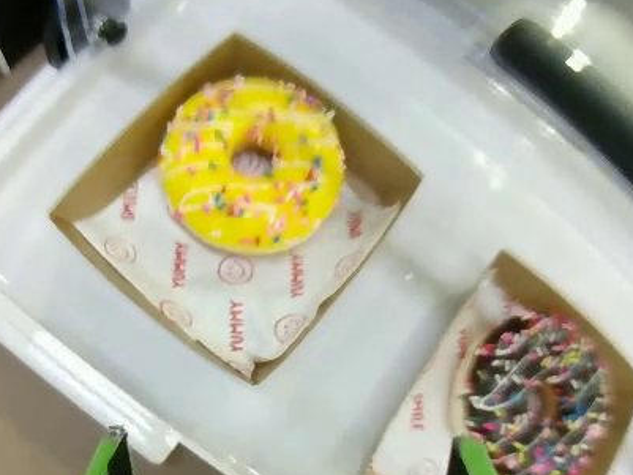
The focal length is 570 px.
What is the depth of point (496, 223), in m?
0.319
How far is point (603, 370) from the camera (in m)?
0.281
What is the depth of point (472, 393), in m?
0.269
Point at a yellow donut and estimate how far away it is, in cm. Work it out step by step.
Position in the image: (239, 213)
Edge pixels: (160, 165), (343, 165)
Size in the image = 343 - 160 = 183 px
Physical size ~ 9.1 cm
Depth = focal length * physical size / size in the image = 570 * 9.1 / 183 = 28.3 cm
